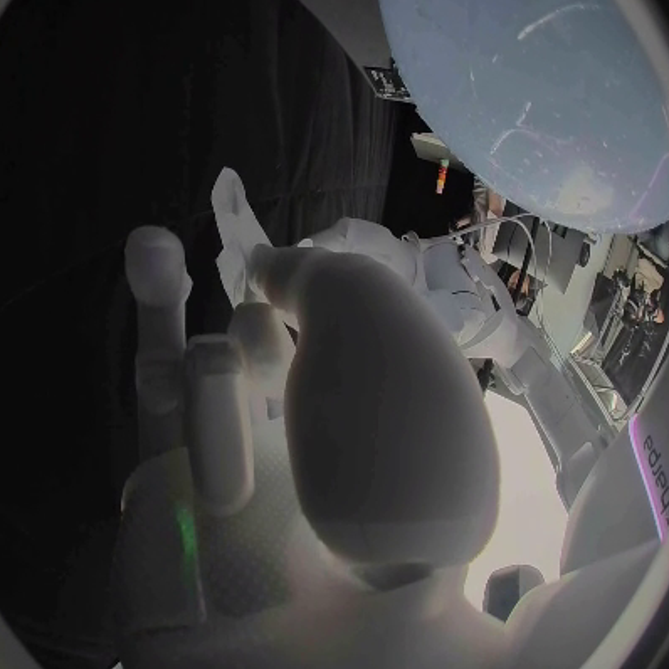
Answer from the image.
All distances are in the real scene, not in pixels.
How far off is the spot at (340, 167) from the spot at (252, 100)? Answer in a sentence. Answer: As the crow flies, the spot at (252, 100) to the spot at (340, 167) is 72.8 cm.
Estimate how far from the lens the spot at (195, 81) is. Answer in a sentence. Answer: The z-distance from the camera to the spot at (195, 81) is 30.7 cm.
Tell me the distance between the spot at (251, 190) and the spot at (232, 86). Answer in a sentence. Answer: The distance from the spot at (251, 190) to the spot at (232, 86) is 26.1 cm.
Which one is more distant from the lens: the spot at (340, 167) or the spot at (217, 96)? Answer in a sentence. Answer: Of the spot at (340, 167) and the spot at (217, 96), the one with the larger depth is the spot at (340, 167).
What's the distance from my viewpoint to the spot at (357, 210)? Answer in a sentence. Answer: The range from the camera to the spot at (357, 210) is 160.2 cm.
